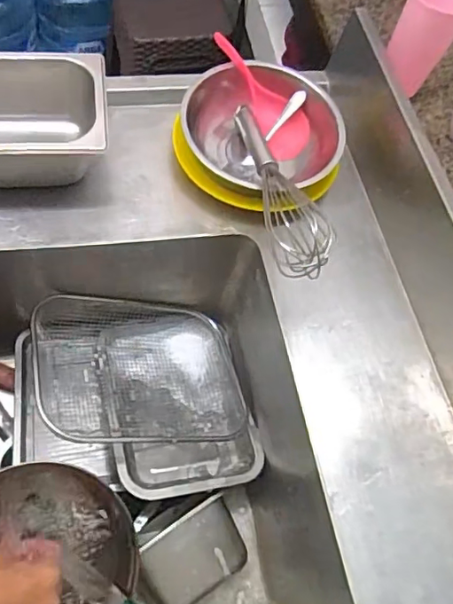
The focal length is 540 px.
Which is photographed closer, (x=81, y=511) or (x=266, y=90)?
(x=81, y=511)

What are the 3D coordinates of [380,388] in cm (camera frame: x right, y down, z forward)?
(15.9, 8.8, 61.1)

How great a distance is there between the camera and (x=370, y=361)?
0.622 metres

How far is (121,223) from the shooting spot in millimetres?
642

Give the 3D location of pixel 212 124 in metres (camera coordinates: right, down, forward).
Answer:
(-0.022, -0.254, 0.748)

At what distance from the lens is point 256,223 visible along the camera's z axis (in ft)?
2.220

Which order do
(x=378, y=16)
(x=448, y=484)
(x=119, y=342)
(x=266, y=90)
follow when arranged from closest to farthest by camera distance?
(x=448, y=484) < (x=266, y=90) < (x=119, y=342) < (x=378, y=16)

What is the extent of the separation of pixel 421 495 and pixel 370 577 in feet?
0.300

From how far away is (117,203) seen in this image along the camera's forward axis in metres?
0.656

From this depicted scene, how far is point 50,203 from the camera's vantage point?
0.639 metres

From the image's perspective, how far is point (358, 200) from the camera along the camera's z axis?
0.728 meters

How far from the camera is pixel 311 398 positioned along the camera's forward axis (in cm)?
59.6

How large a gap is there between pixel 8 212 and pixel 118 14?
1176mm

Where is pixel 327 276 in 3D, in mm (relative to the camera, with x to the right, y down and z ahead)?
(116, -34, 657)

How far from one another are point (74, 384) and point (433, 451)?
46.3 centimetres

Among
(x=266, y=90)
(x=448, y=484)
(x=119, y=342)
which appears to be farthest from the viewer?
(x=119, y=342)

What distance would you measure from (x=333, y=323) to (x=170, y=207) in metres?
0.237

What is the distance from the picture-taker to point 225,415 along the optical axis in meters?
0.799

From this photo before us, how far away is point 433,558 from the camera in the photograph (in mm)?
546

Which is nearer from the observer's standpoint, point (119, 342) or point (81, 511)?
point (81, 511)

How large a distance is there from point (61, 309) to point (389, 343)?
0.431 meters

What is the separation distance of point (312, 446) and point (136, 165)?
397 mm

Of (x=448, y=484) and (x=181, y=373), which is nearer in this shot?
(x=448, y=484)
